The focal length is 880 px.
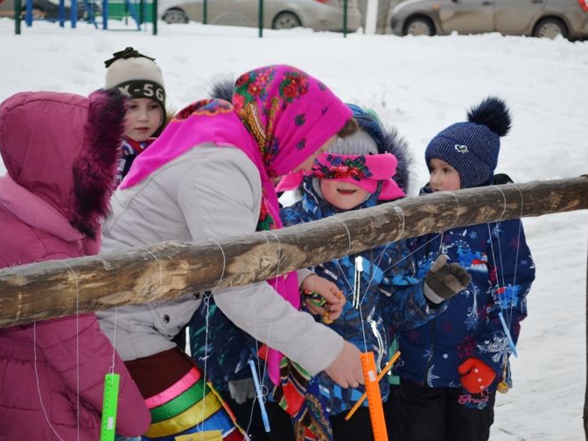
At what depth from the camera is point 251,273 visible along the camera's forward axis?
91.2 inches

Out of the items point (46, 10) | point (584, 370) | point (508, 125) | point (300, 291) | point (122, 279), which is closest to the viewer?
point (122, 279)

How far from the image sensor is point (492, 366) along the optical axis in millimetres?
3168

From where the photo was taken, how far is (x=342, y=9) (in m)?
15.7

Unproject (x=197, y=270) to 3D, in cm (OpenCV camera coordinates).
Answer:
(-24, 12, 218)

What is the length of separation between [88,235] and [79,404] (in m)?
0.44

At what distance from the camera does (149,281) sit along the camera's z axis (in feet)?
6.84

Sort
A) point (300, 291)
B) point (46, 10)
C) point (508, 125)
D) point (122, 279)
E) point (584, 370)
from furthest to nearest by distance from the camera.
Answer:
point (46, 10), point (584, 370), point (508, 125), point (300, 291), point (122, 279)

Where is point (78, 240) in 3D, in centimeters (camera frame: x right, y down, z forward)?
(-56, 5, 229)

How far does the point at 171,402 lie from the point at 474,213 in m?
1.23

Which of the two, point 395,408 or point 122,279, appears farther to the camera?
point 395,408

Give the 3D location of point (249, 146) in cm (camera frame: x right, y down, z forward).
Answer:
(-12, -21, 248)

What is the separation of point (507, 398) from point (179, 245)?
111 inches

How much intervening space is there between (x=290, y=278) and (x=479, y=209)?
78 centimetres

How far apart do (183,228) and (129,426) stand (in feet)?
1.82

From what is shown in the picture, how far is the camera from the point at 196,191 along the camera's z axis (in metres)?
2.32

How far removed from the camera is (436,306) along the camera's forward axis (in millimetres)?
2957

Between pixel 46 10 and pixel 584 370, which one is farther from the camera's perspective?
pixel 46 10

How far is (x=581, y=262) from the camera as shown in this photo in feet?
21.6

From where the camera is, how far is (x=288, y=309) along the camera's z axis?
2462 millimetres

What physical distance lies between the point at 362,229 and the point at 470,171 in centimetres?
88

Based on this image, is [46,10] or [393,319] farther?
[46,10]

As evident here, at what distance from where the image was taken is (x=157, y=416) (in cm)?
255
